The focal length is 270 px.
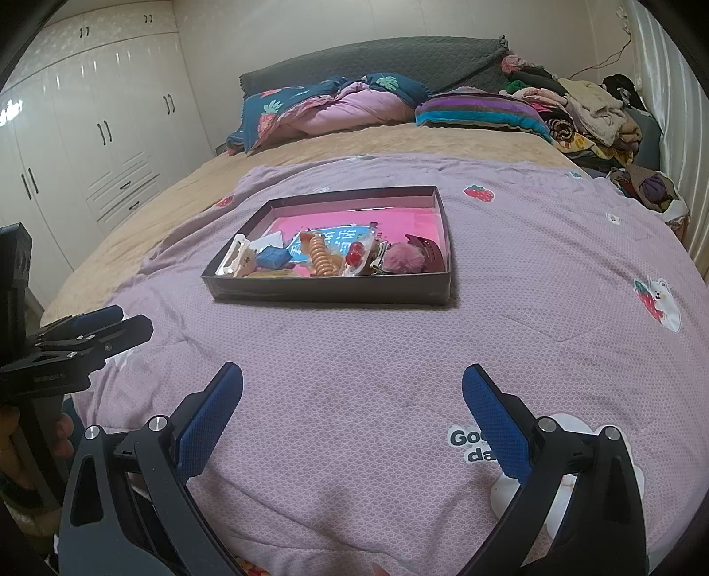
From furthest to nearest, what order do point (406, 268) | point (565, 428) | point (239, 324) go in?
1. point (239, 324)
2. point (406, 268)
3. point (565, 428)

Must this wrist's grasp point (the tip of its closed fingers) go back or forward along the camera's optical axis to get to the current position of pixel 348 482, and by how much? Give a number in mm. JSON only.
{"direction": "forward", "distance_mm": 26}

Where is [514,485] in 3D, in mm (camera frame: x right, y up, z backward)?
(112, -134, -126)

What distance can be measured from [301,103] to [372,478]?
4.611 ft

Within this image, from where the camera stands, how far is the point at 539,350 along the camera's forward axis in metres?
0.195

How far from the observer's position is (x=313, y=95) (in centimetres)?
108.6

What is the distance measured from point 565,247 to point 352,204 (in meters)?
0.347

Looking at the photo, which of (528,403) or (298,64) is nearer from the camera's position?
(528,403)

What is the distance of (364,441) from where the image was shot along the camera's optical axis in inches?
7.00

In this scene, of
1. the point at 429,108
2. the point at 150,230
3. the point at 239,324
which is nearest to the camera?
the point at 239,324

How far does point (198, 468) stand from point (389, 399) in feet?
0.531

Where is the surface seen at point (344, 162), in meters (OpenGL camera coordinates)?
(-0.019, 0.331, -0.648)

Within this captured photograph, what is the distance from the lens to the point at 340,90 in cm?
113.4

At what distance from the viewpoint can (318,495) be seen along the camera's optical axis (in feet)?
0.493

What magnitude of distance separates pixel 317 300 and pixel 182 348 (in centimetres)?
17.7

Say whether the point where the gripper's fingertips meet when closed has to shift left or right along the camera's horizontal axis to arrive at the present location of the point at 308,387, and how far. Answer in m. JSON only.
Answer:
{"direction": "left", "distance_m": 0.038}

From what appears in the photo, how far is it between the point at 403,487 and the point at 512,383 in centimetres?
11.6

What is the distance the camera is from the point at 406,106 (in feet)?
3.557

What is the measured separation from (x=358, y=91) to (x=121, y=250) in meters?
1.309

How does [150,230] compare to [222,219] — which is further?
[150,230]

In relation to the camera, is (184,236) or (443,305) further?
(184,236)

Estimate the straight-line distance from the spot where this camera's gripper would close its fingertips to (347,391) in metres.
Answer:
0.095

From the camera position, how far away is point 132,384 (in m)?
0.246

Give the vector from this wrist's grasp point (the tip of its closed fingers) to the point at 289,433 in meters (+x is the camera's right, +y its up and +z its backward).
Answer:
(-0.050, -0.076, -0.060)

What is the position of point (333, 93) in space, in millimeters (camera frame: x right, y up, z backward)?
(-96, 1010, -1121)

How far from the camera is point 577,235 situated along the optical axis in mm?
295

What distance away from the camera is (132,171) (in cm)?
157.9
